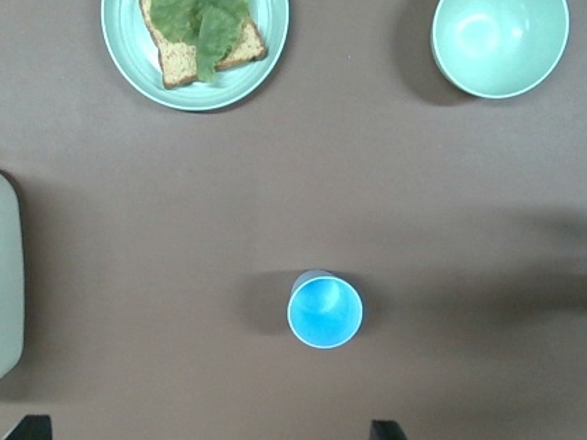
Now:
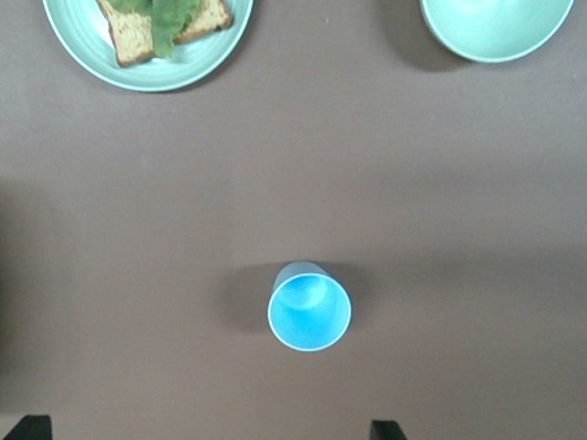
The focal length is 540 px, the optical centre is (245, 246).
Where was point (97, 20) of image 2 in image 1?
[148, 47]
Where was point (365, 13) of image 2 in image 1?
[383, 52]
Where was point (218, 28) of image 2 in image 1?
[254, 59]
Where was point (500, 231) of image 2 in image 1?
[497, 250]
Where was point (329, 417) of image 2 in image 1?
[336, 418]
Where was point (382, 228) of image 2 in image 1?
[391, 243]
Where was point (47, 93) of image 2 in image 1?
[98, 108]
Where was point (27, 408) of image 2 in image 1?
[52, 398]
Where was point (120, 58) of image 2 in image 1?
[165, 81]
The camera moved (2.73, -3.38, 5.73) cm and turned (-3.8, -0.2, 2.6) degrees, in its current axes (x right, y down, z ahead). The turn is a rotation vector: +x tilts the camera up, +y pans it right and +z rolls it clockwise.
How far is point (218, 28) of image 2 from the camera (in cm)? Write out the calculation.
Match in image 1: (254, 59)
Lens distortion: small
Corrected for the turn = (254, 59) rotated by (3.8, 0.2, -2.6) degrees = (247, 18)
Parallax in x = 247 - 218 = 29 px
Pixels from centre = 247 - 245 = 2 px
Depth = (focal length * move right - pixels from centre * move ahead) / parallax = (540 * 2.73 - 2 * 5.73) / 29 = (1474.2 - 11.46) / 29 = 1462.74 / 29 = 50.4 cm
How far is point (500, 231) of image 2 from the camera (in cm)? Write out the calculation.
Match in image 1: (497, 250)
Lens distortion: small
Corrected for the turn = (497, 250) rotated by (3.8, 0.2, -2.6) degrees = (499, 203)
Parallax in y = 203 - 231 = -28 px
Pixels from centre = 203 - 246 = -43 px
Depth = (focal length * move down - pixels from centre * move ahead) / parallax = (540 * (-3.38) - (-43) * 5.73) / (-28) = (-1825.2 - (-246.39)) / (-28) = -1578.81 / (-28) = 56.4 cm
